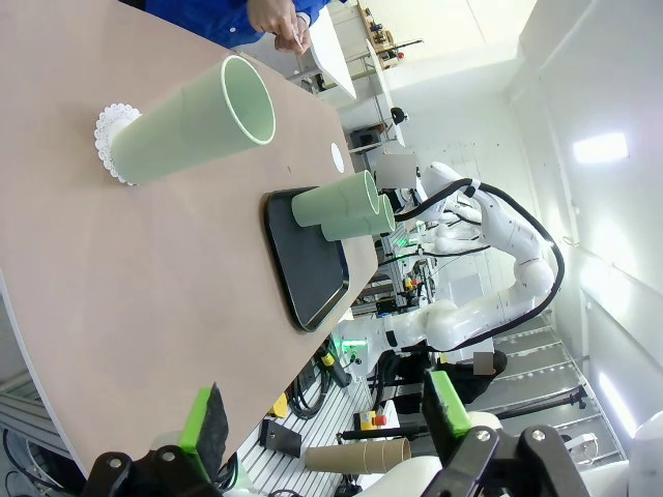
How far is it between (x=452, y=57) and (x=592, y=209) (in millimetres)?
2264

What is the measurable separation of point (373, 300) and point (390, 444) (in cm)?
216.1

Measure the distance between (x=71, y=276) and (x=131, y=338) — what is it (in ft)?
0.277

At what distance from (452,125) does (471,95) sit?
0.545 metres

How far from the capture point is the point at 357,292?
1.017 m

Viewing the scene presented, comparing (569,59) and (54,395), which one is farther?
(569,59)

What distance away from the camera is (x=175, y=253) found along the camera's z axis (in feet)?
1.330

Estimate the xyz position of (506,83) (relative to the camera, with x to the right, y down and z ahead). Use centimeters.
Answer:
(241.2, -232.4, 440.2)

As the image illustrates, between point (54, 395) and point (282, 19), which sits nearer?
point (54, 395)

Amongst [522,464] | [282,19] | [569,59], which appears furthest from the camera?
[569,59]

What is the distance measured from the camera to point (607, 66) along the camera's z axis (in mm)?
2153

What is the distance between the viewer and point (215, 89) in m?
0.268

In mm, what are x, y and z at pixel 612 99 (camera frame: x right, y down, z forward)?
(2291, -1240, 2242)

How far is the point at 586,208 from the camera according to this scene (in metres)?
3.255

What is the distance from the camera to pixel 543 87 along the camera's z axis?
3.596m

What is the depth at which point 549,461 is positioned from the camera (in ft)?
0.239

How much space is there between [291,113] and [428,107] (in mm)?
4731

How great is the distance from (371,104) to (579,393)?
4032 millimetres

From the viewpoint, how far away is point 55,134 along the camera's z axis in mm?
268

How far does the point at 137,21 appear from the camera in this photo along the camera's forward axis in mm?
382

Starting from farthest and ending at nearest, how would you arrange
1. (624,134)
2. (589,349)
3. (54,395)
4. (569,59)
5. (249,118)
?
1. (589,349)
2. (569,59)
3. (624,134)
4. (249,118)
5. (54,395)

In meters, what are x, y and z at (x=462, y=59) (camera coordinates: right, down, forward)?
(1.509, -2.202, 3.710)

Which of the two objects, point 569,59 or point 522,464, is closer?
point 522,464
